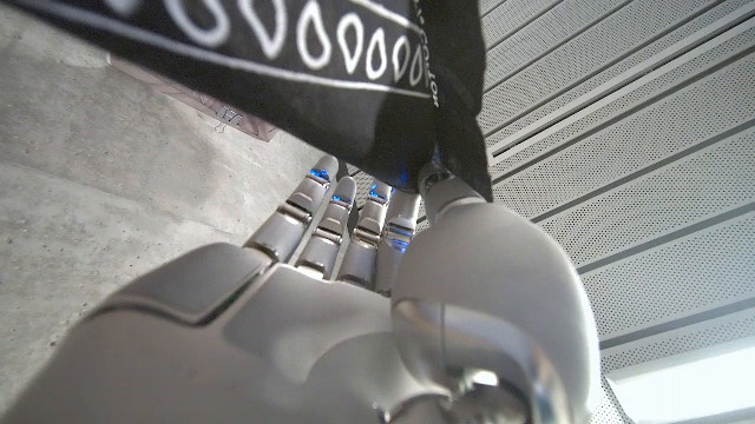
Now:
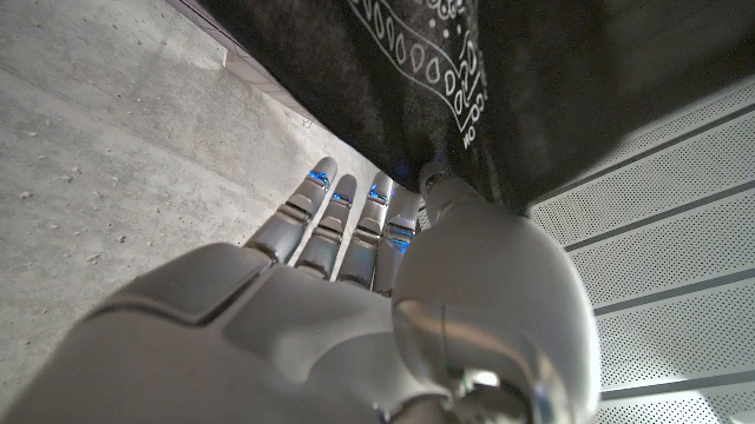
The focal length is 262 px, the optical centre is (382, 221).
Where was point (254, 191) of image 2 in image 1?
[153, 205]
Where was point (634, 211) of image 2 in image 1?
[541, 205]
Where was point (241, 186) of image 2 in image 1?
[135, 201]
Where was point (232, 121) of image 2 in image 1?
[124, 128]
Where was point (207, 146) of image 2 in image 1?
[85, 159]
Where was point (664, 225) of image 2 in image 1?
[563, 217]
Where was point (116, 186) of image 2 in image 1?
out of view
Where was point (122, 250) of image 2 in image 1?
out of view
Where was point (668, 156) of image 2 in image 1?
[567, 155]
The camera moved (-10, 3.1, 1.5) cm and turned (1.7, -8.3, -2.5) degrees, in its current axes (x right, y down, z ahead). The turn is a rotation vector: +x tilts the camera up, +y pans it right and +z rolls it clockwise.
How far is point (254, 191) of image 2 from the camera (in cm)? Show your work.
Same point in image 1: (153, 205)
Lens distortion: small
With the camera's turn undone = (153, 205) rotated by (-1.7, 8.3, 2.5) degrees = (214, 206)
Shift in x = 214 − 254 = -40 px
Pixels from centre = 214 − 382 = -168 px
Depth = (focal length × move right − pixels from centre × move ahead) / shift = (262 × (-10) − (-168) × 1.5) / (-40) = (-2620 − (-252)) / (-40) = -2368 / (-40) = 59.2 cm
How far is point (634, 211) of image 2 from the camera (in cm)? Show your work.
Same point in image 1: (541, 205)
Lens distortion: small
With the camera's turn undone = (541, 205) rotated by (-1.7, 8.3, 2.5) degrees = (599, 220)
Shift in x = 599 − 634 = -35 px
Pixels from centre = 599 − 382 = 217 px
Depth = (focal length × move right − pixels from centre × move ahead) / shift = (262 × (-10) − 217 × 1.5) / (-35) = (-2620 − 325.5) / (-35) = -2945.5 / (-35) = 84.2 cm
